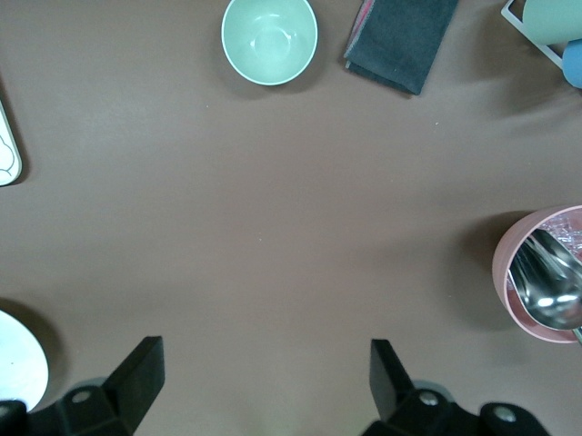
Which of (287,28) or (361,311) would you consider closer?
(287,28)

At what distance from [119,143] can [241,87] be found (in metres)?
0.200

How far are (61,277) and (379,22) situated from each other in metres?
0.616

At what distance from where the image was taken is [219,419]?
0.630 meters

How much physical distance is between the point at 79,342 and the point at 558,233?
2.559ft

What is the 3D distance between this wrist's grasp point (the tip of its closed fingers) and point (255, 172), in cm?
39.1

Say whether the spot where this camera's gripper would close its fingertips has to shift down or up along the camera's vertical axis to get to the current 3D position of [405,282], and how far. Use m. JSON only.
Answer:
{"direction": "down", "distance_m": 0.043}

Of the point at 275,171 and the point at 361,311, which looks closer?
the point at 275,171

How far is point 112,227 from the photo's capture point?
0.550 metres

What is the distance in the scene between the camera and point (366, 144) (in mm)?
519

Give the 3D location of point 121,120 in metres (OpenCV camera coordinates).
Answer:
(-0.252, -0.146, 0.513)

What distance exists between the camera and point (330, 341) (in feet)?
1.945

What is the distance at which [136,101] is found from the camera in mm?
507

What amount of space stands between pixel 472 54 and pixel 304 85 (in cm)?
24.0

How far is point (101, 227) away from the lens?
1.804 ft

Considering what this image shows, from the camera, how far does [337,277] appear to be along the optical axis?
1.859 ft

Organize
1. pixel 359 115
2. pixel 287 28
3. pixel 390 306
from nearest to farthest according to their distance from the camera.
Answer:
1. pixel 287 28
2. pixel 359 115
3. pixel 390 306

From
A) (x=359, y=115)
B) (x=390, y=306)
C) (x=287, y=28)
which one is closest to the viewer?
(x=287, y=28)

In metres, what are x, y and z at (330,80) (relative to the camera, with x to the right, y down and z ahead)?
(0.053, -0.198, 0.499)

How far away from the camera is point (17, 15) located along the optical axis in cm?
48.3

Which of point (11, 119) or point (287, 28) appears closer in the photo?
point (287, 28)

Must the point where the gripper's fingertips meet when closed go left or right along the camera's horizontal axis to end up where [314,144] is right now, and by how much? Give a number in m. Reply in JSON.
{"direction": "right", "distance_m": 0.042}

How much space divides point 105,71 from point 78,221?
0.231 metres

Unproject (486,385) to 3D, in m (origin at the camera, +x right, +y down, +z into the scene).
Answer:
(0.338, 0.292, 0.610)

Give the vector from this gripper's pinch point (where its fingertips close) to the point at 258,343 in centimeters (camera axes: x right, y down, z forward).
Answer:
(-4.8, 15.1, 43.1)

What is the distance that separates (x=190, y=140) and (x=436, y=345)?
1.711 ft

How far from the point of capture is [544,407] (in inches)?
24.36
